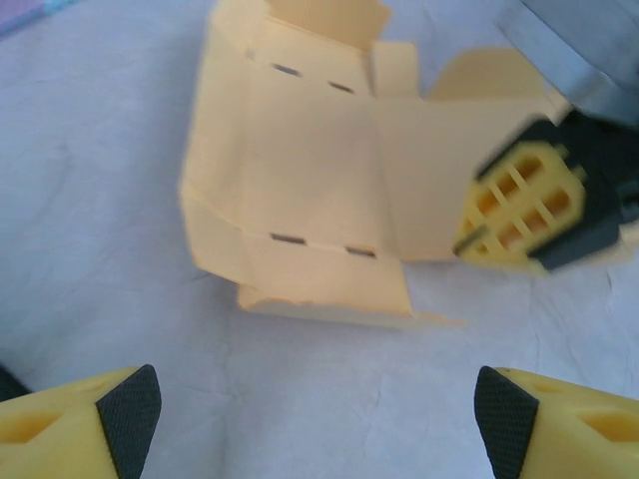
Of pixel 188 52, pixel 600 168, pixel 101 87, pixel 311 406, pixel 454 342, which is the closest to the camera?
pixel 600 168

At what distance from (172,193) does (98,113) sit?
91 millimetres

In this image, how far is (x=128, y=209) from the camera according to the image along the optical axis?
23.9cm

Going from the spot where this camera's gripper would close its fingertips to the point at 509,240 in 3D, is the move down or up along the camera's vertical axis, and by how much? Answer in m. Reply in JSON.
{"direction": "up", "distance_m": 0.035}

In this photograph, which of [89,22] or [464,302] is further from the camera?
[89,22]

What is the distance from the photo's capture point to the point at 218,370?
0.20 metres

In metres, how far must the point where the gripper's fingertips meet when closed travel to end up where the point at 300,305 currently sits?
0.11

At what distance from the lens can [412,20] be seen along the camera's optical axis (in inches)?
15.02

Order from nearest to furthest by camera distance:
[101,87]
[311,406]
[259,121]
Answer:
[311,406]
[259,121]
[101,87]

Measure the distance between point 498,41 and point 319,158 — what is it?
25.1 cm

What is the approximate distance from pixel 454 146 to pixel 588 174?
0.479ft

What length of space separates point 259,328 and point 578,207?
0.513 feet

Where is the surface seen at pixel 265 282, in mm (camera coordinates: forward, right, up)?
(197, -24, -21)

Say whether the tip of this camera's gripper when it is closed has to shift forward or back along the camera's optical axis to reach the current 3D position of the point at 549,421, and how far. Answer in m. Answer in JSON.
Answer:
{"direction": "back", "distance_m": 0.027}

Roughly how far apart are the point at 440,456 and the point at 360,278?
0.10 meters

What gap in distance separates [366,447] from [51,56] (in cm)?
35.2

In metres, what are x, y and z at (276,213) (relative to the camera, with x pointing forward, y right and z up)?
(0.233, -0.022, 0.016)

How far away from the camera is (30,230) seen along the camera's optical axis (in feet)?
0.74

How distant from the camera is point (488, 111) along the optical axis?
0.951 feet

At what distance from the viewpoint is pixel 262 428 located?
0.610ft

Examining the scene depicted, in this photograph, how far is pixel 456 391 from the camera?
205mm

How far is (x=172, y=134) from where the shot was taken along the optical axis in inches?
10.75

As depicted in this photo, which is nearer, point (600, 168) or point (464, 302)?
point (600, 168)

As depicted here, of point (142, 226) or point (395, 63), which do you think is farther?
point (395, 63)

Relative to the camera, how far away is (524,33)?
0.11 meters

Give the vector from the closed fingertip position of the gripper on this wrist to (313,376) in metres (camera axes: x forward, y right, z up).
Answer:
(0.108, -0.001, -0.034)

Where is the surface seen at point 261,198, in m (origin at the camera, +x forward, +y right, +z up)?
(0.236, -0.032, 0.026)
